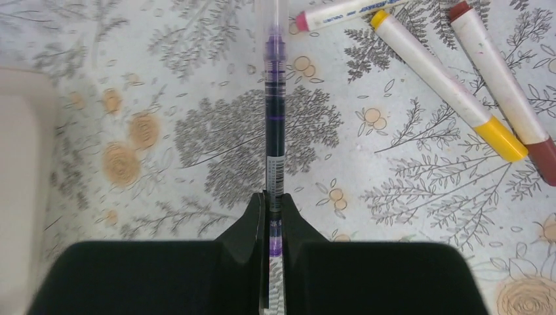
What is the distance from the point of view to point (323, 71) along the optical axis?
193 mm

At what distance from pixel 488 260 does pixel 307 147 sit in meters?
0.14

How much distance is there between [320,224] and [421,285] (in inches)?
7.29

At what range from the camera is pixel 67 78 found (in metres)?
0.24

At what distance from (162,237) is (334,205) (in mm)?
154

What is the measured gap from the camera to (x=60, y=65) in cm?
24.4

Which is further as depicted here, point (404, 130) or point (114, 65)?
point (114, 65)

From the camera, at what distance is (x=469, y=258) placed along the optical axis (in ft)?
0.63

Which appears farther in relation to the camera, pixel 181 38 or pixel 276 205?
pixel 181 38

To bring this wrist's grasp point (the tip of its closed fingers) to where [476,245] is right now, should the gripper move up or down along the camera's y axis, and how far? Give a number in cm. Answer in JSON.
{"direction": "down", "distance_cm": 3.8}

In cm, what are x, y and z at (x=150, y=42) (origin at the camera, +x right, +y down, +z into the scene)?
(-10.1, -9.2, 22.0)

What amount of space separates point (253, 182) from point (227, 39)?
0.11 metres

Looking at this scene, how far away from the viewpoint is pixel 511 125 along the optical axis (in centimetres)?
16.9

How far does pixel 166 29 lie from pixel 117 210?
6.44 inches

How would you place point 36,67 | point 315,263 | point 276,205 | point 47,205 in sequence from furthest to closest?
1. point 47,205
2. point 36,67
3. point 276,205
4. point 315,263

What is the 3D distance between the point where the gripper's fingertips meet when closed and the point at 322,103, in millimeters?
82

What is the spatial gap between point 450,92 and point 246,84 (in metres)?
0.13

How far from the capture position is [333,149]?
20.0 cm

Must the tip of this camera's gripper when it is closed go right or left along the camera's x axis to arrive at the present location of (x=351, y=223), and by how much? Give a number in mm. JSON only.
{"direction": "right", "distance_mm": 55}

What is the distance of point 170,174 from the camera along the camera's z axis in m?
0.24

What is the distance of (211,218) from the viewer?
0.23 meters

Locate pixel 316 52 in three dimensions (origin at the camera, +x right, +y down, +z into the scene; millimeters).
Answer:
(25, -73, 192)

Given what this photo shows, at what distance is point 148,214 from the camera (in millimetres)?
248

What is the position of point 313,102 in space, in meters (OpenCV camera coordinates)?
(0.024, -0.041, 0.198)

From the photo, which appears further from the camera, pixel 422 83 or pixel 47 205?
pixel 47 205

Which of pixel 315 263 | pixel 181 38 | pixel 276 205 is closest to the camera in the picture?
pixel 315 263

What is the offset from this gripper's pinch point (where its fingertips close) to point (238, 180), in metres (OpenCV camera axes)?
(-0.029, -0.003, 0.073)
